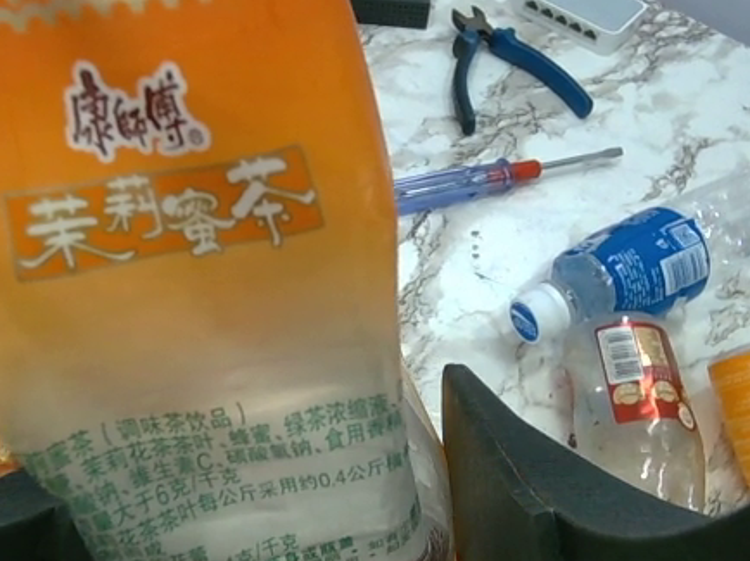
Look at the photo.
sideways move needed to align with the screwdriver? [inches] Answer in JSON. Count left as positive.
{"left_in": -2.3}
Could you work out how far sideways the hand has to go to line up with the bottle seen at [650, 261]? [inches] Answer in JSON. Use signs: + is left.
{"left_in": -6.8}
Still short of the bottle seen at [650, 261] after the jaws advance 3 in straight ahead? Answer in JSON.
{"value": true}
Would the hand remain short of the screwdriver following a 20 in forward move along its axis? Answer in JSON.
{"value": false}
